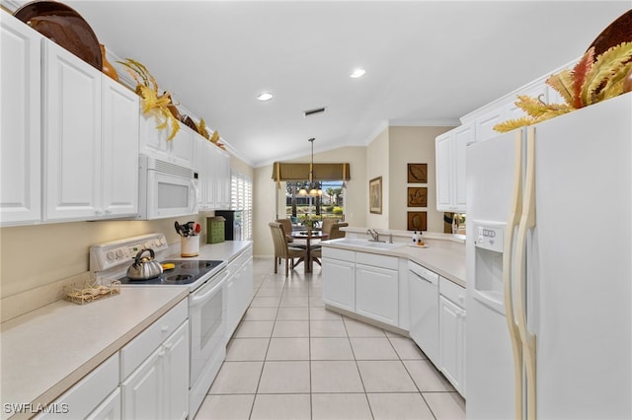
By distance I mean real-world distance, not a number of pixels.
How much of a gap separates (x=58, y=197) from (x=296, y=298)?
332cm

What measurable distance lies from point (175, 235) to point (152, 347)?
1.91 meters

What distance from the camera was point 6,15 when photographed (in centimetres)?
94

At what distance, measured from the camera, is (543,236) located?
0.99 meters

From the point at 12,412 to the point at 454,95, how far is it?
4318 millimetres

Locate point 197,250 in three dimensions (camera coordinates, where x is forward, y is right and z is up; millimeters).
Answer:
(2773, -1228, -423)

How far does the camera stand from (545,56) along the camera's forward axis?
238 cm

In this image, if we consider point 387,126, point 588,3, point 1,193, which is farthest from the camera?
point 387,126

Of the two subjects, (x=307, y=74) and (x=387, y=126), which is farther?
(x=387, y=126)

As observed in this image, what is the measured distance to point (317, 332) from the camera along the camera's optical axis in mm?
2963

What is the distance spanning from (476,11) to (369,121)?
2.97 m

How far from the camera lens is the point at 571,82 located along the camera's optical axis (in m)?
1.08

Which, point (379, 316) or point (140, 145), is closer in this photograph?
point (140, 145)

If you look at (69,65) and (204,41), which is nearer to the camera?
(69,65)

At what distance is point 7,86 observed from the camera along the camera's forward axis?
962 mm

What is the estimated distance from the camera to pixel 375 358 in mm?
2461

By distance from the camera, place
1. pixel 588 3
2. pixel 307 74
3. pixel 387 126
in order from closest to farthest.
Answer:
pixel 588 3 → pixel 307 74 → pixel 387 126

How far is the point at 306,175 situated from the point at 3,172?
5.95 meters

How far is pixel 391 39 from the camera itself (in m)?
2.32

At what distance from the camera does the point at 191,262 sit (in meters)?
2.37

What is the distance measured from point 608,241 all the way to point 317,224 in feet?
20.3

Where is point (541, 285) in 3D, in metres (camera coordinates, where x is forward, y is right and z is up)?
(1.00, 0.84, -0.28)

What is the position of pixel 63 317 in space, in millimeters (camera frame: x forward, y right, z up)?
(1269, -1191, -510)
